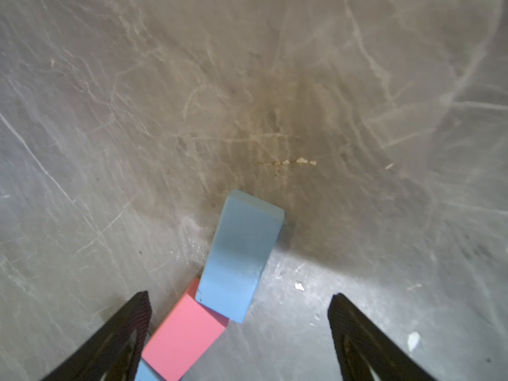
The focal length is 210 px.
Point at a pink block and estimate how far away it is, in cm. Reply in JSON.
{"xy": [182, 340], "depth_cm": 12.6}
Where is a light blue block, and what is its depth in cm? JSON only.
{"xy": [240, 254], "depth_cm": 10.6}
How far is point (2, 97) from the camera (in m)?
0.143
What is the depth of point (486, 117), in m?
0.086
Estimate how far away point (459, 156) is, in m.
0.091
